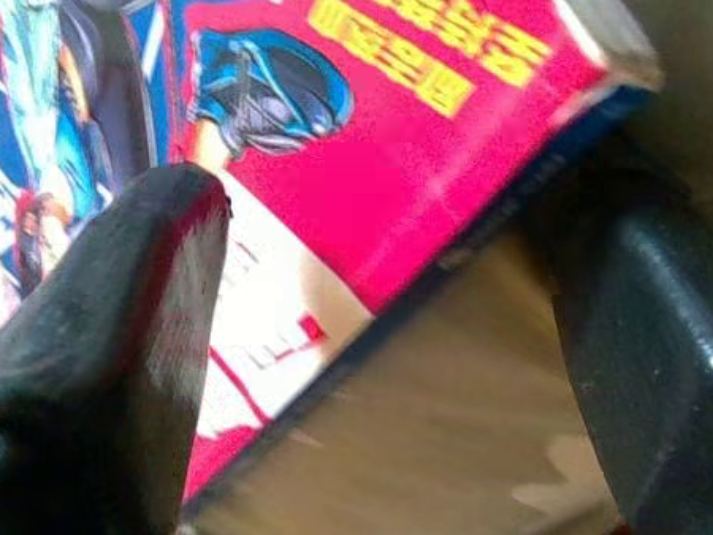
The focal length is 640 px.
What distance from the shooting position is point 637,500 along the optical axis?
68mm

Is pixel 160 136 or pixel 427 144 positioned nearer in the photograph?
pixel 427 144

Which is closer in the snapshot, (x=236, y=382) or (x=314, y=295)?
(x=314, y=295)

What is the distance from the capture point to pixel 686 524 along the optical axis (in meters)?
0.061

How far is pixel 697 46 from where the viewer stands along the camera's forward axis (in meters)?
0.072

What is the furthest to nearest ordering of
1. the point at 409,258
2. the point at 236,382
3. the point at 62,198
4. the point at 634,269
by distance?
1. the point at 62,198
2. the point at 236,382
3. the point at 409,258
4. the point at 634,269

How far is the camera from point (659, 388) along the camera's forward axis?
62 mm

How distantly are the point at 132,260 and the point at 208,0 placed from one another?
0.221ft

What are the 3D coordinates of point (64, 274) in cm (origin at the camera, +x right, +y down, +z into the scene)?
(-2.9, 0.1, 6.2)

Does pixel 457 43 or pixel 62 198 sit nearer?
pixel 457 43

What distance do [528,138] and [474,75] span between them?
0.035ft

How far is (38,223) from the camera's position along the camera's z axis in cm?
21.2

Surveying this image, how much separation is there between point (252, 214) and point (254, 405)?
0.039m

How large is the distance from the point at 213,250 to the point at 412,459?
0.068m

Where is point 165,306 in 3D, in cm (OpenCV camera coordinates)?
(-1.9, 0.4, 6.5)

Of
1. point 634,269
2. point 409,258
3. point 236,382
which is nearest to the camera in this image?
point 634,269

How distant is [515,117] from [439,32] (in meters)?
0.015

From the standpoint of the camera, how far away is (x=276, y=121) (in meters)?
0.104

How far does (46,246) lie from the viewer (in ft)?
0.692

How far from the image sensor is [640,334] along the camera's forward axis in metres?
0.064

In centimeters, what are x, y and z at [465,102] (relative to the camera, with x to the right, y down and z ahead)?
(1.3, -1.9, 7.3)

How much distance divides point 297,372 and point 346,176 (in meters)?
0.039

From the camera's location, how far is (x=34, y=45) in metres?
0.180
